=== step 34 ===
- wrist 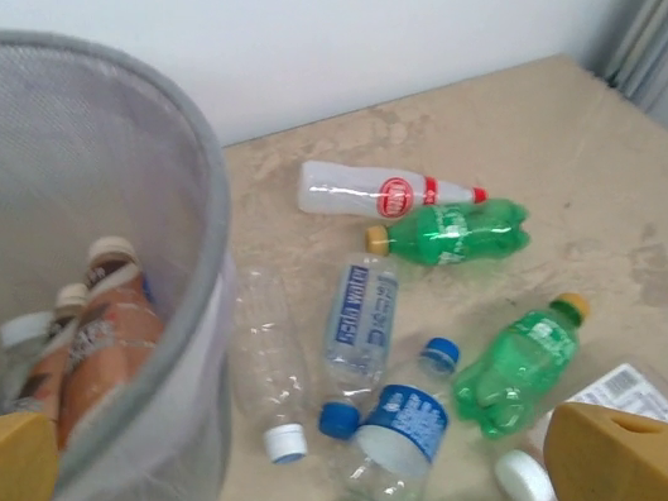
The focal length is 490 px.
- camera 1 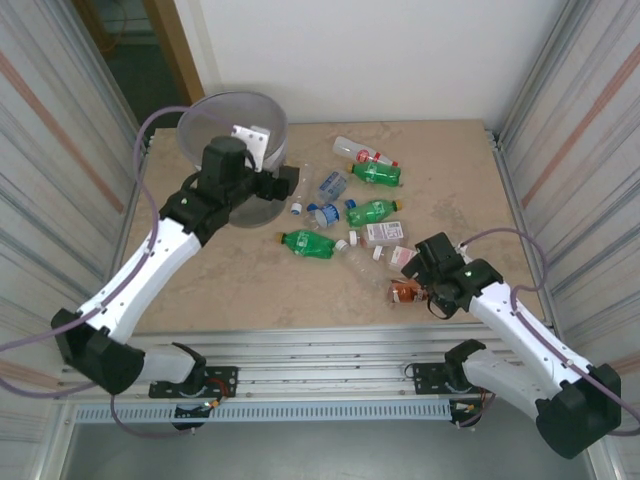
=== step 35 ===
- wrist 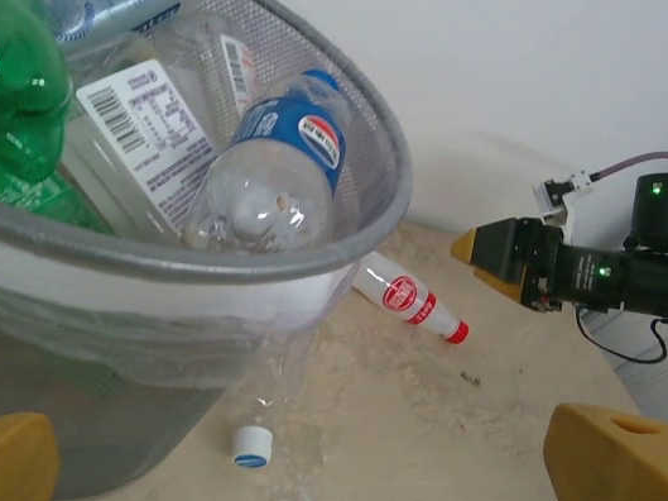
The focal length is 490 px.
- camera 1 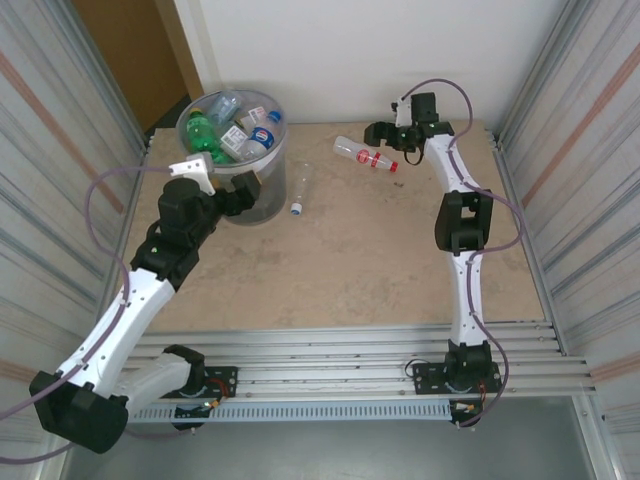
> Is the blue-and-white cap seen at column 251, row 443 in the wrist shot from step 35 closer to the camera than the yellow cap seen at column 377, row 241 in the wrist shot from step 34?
Yes
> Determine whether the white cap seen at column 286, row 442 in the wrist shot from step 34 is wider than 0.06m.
No
